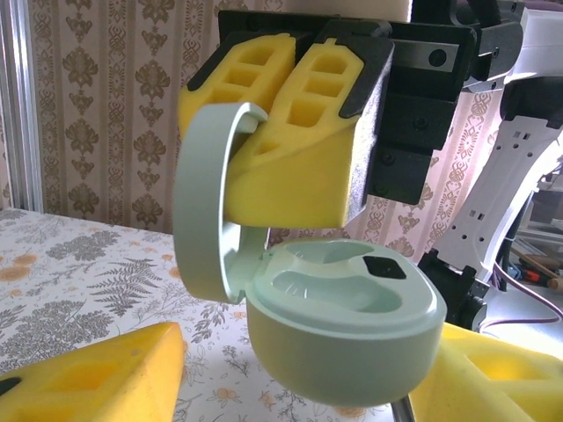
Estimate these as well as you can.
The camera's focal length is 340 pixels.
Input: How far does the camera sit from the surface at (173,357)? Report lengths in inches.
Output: It's roughly 3.3 in from the lens.
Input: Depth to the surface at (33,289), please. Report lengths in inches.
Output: Around 18.5 in.
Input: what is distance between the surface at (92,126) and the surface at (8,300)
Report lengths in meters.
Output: I get 0.384 m.
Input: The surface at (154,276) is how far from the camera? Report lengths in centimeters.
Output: I'd say 55.1 cm.
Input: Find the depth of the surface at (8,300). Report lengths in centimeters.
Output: The camera is 44.4 cm from the surface at (8,300).
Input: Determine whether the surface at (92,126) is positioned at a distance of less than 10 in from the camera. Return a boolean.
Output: False
